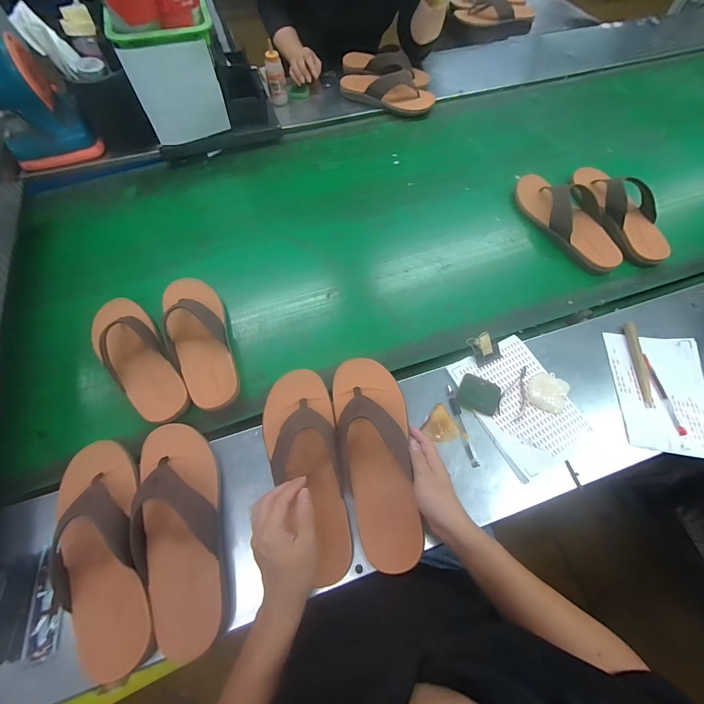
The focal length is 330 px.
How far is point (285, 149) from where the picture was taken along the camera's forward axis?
867 millimetres

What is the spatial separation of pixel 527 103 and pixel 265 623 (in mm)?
1316

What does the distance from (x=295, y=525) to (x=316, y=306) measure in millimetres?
409

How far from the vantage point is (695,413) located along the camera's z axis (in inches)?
21.66

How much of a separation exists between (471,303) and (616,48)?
4.150ft

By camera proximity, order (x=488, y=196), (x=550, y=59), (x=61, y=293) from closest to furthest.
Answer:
1. (x=61, y=293)
2. (x=488, y=196)
3. (x=550, y=59)

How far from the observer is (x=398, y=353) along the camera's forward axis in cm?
62.5

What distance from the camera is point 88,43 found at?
0.788 metres

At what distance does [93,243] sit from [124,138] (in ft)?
1.069

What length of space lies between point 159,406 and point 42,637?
0.306 metres

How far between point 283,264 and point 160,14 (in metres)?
0.522

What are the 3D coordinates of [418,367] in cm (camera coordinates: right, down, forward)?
(12.3, 2.8, 60.8)

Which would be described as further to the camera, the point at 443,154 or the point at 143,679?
the point at 443,154

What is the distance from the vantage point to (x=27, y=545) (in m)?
0.461

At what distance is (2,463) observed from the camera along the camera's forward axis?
1.601 ft

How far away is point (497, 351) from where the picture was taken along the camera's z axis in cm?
58.8

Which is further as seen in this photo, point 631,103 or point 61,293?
point 631,103

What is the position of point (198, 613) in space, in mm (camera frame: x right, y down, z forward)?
(-189, 321, 407)

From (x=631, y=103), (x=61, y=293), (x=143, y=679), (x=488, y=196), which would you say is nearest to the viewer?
(x=143, y=679)

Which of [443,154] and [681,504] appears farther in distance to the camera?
[681,504]

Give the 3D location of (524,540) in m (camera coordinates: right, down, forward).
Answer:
(0.638, 0.700, 1.230)

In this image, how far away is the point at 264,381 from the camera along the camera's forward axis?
60.4 centimetres

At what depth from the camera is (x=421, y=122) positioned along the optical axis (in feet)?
3.100
